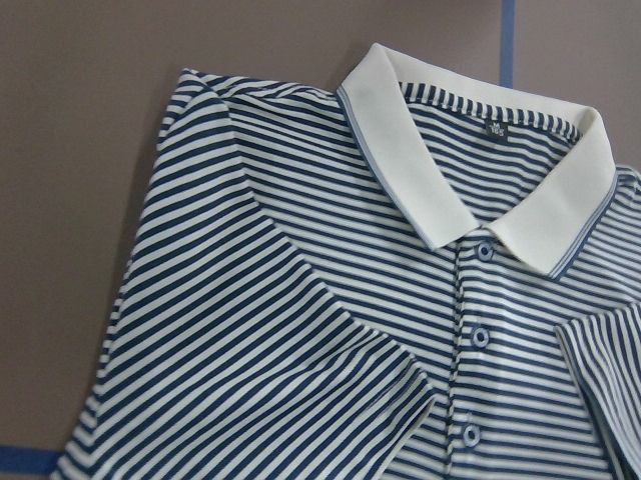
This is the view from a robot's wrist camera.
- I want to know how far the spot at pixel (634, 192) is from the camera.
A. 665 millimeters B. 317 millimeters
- B
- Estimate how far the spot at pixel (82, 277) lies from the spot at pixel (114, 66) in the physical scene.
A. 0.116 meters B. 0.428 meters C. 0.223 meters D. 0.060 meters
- A
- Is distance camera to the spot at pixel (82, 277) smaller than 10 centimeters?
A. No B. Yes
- A
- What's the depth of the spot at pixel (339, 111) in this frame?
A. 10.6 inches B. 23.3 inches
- A
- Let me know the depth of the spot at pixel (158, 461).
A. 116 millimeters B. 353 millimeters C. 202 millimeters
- C
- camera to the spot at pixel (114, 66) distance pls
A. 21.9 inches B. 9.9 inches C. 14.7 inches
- B
